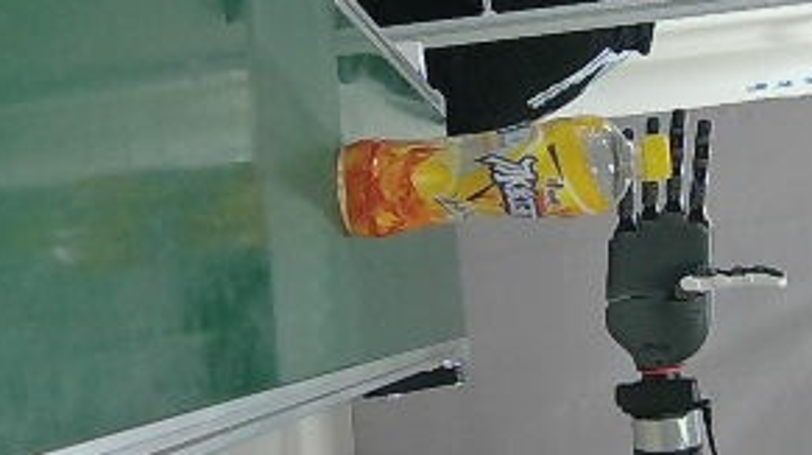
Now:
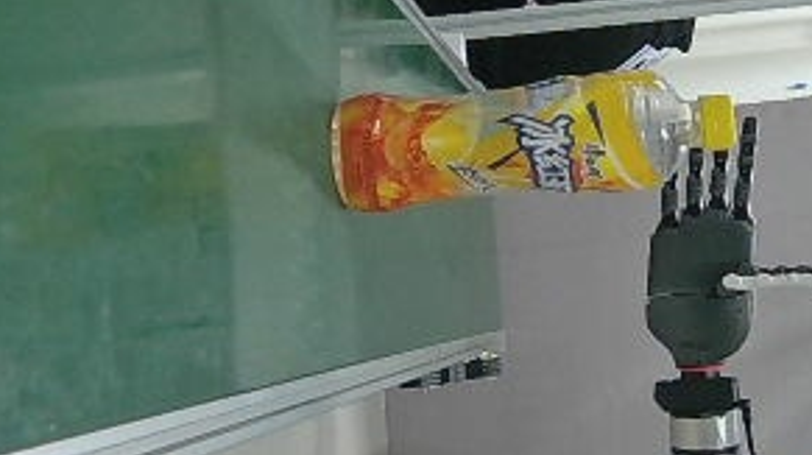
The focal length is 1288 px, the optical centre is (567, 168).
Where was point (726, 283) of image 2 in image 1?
[684, 285]
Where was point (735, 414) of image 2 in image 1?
[696, 415]
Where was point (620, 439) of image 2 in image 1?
[584, 442]
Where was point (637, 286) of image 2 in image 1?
[597, 289]
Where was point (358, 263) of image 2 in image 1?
[313, 277]
